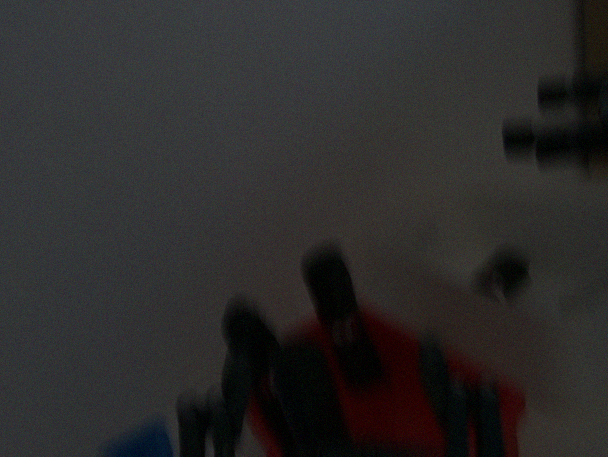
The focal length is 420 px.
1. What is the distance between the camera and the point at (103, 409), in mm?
Approximately 487 mm
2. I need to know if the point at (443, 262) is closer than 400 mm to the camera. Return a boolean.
False
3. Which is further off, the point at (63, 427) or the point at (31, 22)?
The point at (63, 427)
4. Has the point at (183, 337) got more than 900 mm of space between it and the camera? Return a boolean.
False
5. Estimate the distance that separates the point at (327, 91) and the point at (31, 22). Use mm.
Approximately 322 mm
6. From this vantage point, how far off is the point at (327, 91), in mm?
Approximately 536 mm
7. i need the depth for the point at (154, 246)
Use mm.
Approximately 475 mm
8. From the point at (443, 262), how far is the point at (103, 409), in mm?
Approximately 486 mm
